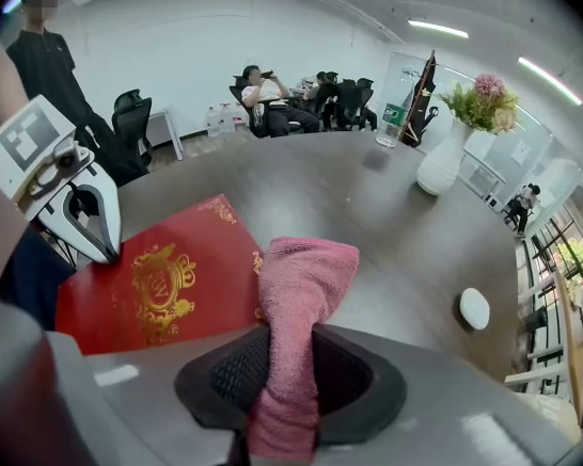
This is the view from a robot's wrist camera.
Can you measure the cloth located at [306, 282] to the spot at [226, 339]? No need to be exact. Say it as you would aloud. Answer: Two inches.
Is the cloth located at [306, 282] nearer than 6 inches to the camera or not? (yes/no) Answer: Yes.
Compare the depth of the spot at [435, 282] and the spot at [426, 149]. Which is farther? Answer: The spot at [426, 149].
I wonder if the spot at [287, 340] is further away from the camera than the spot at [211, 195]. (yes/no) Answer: No.
